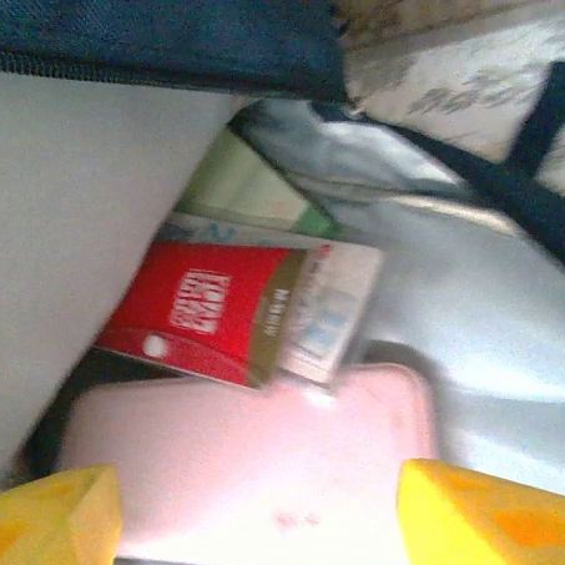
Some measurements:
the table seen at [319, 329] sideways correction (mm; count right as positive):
Not in this picture.
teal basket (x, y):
Teal basket not found.
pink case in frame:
Yes.
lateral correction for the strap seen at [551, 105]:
right
